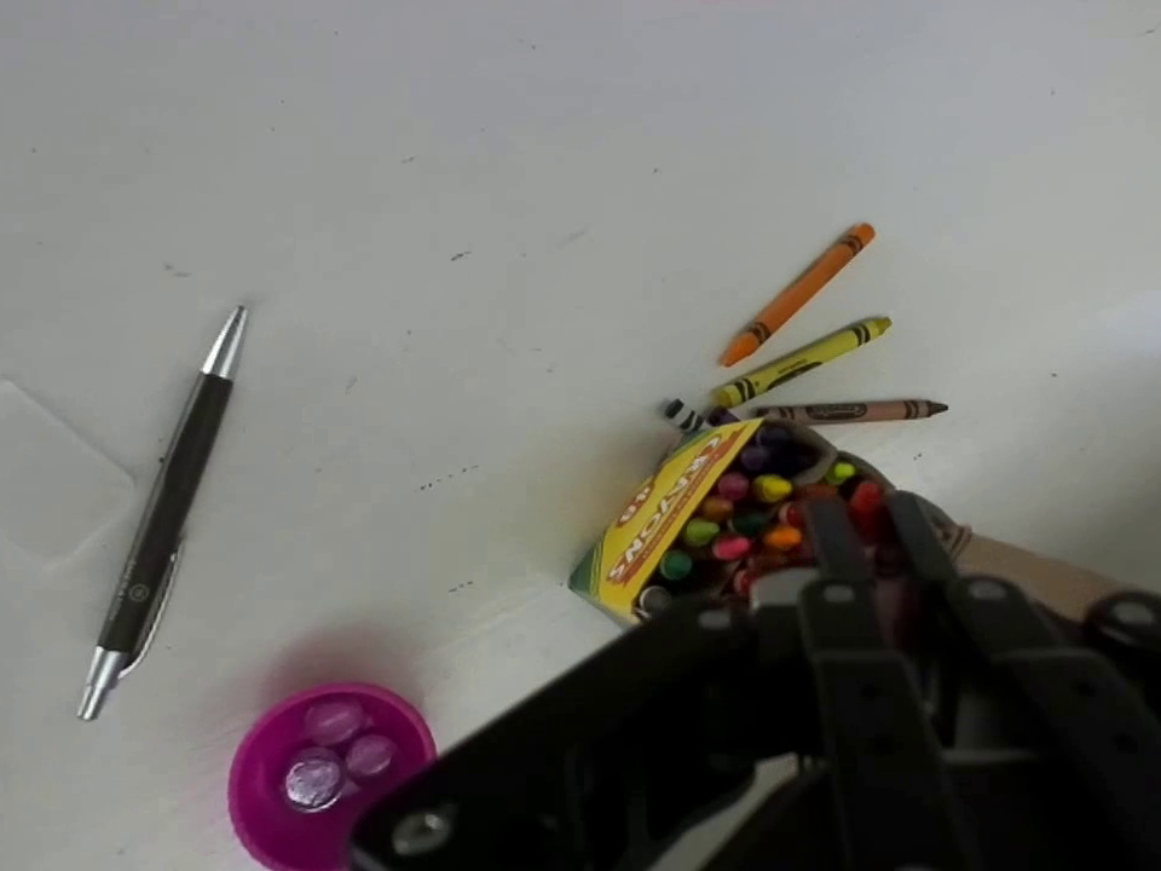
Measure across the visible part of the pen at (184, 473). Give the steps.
True span ≈ 13.6 cm
Edges: (98, 713), (244, 309)
Span in the image = √((244 − 98)² + (713 − 309)²) = 430 px
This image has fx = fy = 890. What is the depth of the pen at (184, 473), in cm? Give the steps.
Distance from the camera = focal length × true span / span in the image = 890 × 13.6 / 430 = 28.1 cm
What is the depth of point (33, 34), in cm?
28.5
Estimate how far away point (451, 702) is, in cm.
31.6
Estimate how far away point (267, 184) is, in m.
0.306
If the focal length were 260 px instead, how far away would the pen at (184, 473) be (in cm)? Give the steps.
Distance from the camera = focal length × true span / span in the image = 260 × 13.6 / 430 = 8.2 cm
